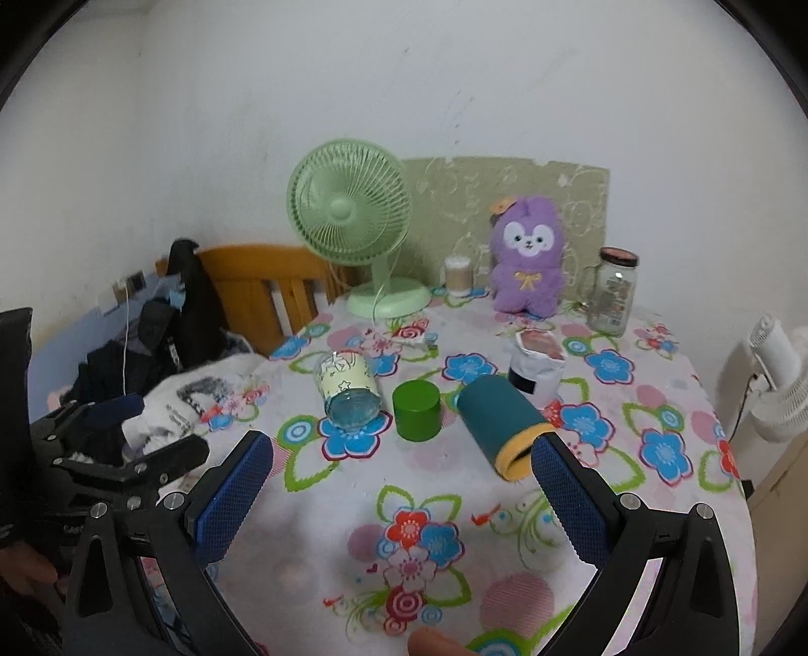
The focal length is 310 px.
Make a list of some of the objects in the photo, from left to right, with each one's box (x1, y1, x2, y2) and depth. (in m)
black bag: [167, 239, 227, 369], 0.822 m
wooden chair: [197, 244, 352, 355], 0.838 m
green electric fan: [287, 139, 431, 319], 0.430 m
glass jar: [315, 349, 381, 432], 0.318 m
green cylinder: [392, 380, 441, 442], 0.306 m
teal cylindrical container: [457, 375, 554, 481], 0.260 m
purple plush toy: [490, 196, 565, 318], 0.490 m
glass mug with lid: [578, 247, 639, 337], 0.422 m

